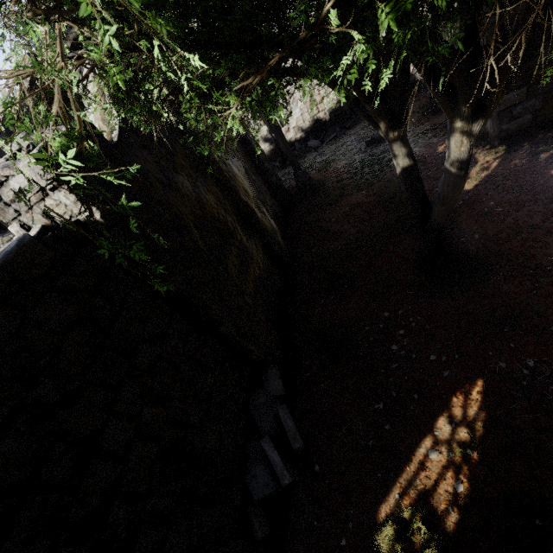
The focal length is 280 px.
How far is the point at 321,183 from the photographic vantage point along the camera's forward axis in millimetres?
14164

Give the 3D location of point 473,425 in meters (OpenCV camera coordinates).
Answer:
(3.29, 2.49, 4.61)

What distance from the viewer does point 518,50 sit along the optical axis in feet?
9.82

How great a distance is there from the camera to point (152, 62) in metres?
3.35

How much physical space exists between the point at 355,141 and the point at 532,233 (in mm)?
11662

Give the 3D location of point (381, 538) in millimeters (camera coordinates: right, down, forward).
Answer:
(1581, 3949, 4164)

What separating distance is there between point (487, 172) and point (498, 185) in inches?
33.0

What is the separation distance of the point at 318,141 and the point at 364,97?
15476 millimetres

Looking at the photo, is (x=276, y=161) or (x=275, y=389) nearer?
(x=275, y=389)

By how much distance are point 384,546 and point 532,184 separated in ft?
29.1

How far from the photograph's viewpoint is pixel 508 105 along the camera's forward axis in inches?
321

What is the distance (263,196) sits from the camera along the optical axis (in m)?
12.0

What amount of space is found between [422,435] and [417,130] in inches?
511

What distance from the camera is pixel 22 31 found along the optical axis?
1.36m

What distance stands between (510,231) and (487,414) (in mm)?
4568

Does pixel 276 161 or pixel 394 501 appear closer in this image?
pixel 394 501

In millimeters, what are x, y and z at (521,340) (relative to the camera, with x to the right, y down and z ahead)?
(4506, 1184, 5086)

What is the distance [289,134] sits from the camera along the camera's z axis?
64.1 ft

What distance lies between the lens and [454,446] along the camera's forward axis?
4.57 m

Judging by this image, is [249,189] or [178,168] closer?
[178,168]

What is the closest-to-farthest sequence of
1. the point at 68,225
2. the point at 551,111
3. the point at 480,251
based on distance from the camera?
the point at 68,225, the point at 480,251, the point at 551,111

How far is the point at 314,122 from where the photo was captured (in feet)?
62.1

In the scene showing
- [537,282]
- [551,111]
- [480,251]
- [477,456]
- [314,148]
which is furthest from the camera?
[314,148]
